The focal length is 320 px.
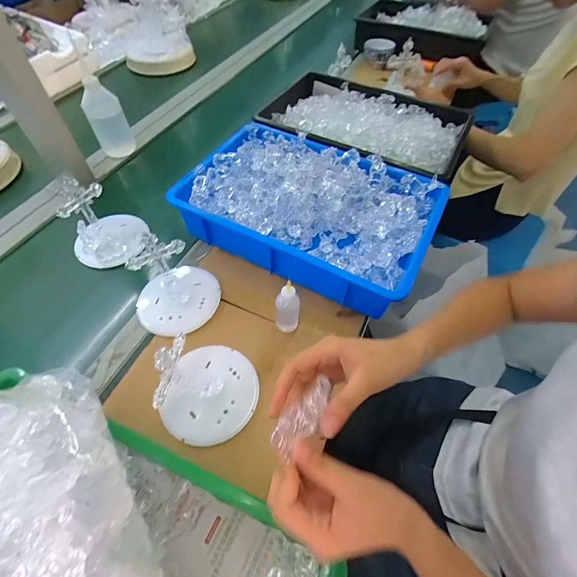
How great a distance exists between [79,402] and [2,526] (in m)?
0.111

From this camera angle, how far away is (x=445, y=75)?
2.852 ft

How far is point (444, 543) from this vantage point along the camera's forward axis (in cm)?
27.1

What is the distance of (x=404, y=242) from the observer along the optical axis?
51.9cm

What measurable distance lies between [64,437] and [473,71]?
1.156 metres

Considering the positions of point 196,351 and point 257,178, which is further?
point 257,178

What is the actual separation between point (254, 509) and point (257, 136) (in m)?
0.617

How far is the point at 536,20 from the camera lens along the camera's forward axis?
3.723 feet

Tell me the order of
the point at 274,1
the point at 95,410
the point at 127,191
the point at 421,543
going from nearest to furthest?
the point at 421,543, the point at 95,410, the point at 127,191, the point at 274,1

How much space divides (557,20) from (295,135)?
4.351ft

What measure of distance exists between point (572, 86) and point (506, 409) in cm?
63.9

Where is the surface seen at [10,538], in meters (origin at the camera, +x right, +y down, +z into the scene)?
(-0.171, 0.153, 0.199)

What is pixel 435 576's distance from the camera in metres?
0.252

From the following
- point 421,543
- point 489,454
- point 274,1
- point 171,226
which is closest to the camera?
point 421,543

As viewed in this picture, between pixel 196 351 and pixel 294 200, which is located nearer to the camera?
pixel 196 351

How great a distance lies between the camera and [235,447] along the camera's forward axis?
0.407 m

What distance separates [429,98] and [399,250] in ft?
1.595

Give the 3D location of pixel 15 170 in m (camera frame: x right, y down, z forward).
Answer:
(-0.611, -0.264, 0.727)

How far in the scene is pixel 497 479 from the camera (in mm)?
367

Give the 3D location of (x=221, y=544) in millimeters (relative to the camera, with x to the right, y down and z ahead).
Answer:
(-72, 275, 349)

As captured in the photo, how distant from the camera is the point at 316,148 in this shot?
62.5 cm

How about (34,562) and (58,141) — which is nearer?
(34,562)

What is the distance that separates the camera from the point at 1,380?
354 millimetres
